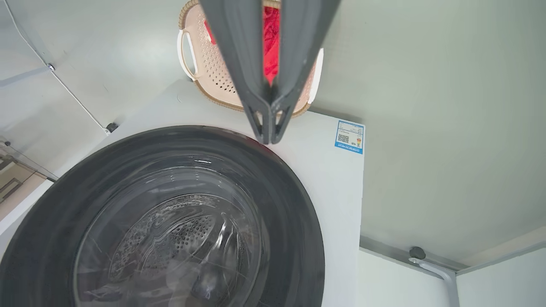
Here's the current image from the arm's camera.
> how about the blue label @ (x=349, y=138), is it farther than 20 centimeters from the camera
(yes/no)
yes
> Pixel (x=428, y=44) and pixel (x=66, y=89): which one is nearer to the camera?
pixel (x=428, y=44)
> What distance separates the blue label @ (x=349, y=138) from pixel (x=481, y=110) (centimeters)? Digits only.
29.6
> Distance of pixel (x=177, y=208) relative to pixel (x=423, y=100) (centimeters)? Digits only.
60.4
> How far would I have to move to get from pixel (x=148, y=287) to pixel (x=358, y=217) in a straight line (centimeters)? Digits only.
39.0
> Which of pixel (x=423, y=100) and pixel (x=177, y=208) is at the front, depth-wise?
pixel (x=177, y=208)
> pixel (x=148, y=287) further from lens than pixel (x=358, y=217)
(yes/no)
no
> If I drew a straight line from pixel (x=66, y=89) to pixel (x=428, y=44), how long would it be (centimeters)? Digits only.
152.1
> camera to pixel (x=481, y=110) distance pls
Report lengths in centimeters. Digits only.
45.3
